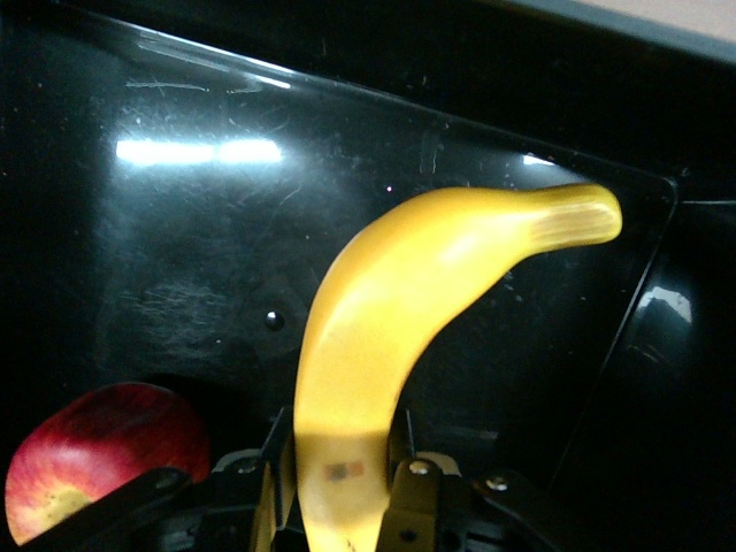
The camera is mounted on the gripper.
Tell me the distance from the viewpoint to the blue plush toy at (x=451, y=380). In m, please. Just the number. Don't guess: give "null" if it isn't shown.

null

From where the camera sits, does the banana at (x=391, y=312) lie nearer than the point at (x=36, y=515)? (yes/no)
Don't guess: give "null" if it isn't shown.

Yes.

